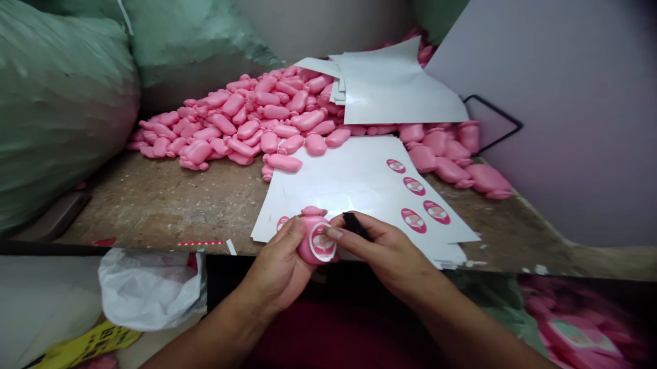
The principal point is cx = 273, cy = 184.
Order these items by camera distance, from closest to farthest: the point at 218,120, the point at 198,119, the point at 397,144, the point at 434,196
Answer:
the point at 434,196 < the point at 397,144 < the point at 218,120 < the point at 198,119

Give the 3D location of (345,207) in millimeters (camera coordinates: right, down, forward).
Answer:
(122, 53, 273)

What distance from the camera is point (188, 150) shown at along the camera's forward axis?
37.7 centimetres

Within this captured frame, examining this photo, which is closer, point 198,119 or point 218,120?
point 218,120

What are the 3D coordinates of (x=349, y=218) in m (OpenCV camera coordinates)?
(0.077, 0.045, 0.162)

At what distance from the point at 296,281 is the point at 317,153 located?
0.297 metres

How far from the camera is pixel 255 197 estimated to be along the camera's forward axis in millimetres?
338

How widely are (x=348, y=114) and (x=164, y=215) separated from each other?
506 mm

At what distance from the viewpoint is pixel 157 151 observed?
17.61 inches

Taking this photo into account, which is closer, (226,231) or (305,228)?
(305,228)

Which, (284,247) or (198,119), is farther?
(198,119)

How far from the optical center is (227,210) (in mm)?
328

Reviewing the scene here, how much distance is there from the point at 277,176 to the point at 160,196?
289 millimetres

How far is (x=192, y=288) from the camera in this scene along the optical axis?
14.07 inches

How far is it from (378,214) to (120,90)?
67.9cm

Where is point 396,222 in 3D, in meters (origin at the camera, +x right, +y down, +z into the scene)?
(0.187, 0.077, 0.245)

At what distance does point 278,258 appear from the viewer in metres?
0.163

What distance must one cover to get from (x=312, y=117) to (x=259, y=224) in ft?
1.143

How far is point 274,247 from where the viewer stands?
0.175 meters

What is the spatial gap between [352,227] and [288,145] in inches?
10.65

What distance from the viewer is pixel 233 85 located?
1.527ft

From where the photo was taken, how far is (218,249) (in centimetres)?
28.0

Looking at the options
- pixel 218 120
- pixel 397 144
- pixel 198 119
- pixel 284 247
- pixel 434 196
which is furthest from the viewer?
pixel 198 119
